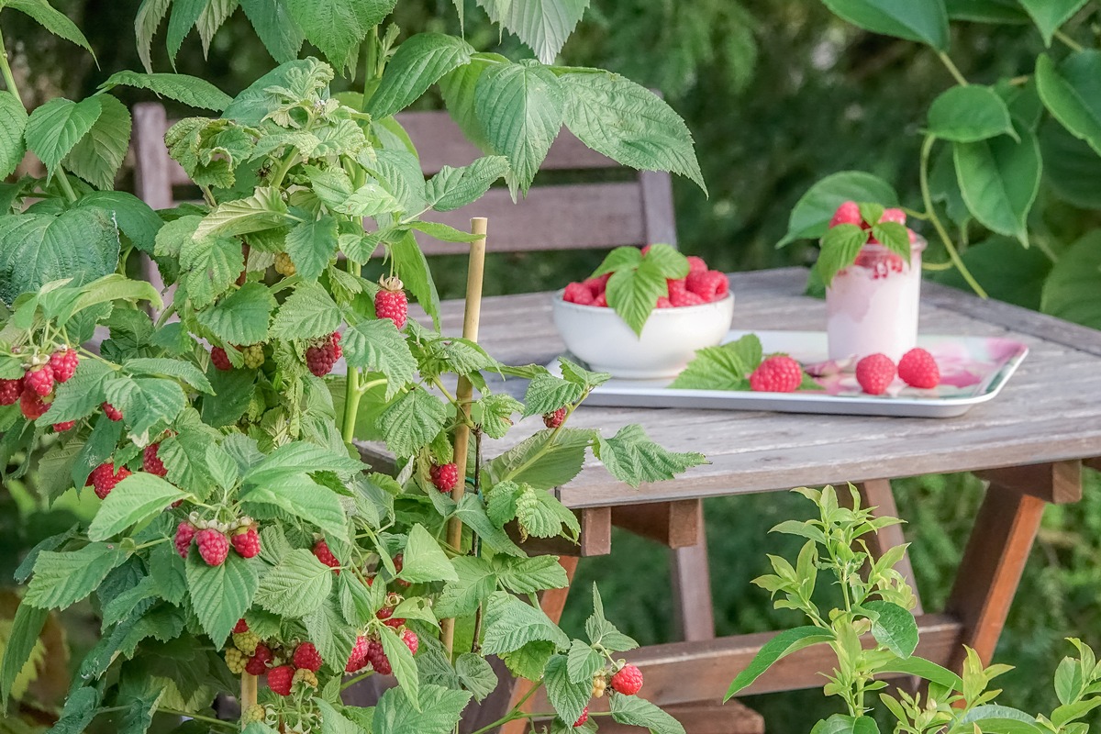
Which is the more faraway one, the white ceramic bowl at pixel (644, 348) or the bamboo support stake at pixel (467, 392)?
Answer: The white ceramic bowl.
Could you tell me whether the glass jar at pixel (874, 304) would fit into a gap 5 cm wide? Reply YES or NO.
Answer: NO.
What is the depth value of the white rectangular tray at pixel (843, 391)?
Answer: Roughly 134.4 cm.
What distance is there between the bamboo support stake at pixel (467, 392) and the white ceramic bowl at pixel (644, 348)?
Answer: Roughly 27.8 cm.
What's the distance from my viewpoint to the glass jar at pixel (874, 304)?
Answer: Roughly 140.3 cm.
